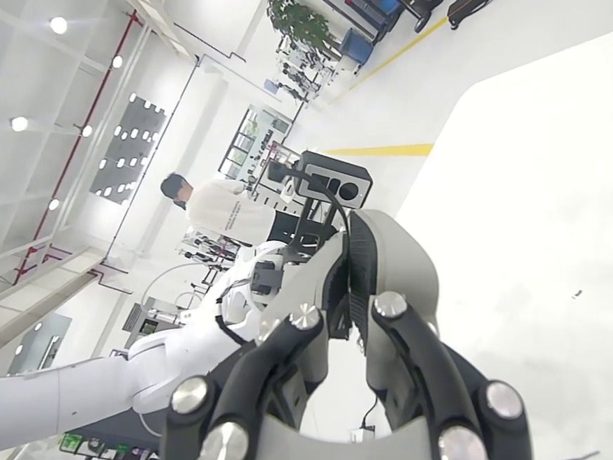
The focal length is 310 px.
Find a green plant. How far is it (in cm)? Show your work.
Position in the image: (293, 19)
Endpoints: (268, 5), (333, 44)
Size in the image = √((333 - 268)² + (44 - 5)²) = 76 px
Real size ≈ 118.1 cm
Distance = focal length × real size / size in the image = 310 × 118.1 / 76 = 481.7 cm
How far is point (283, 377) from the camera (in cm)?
7.5
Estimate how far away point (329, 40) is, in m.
5.132
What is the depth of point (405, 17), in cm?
421.5
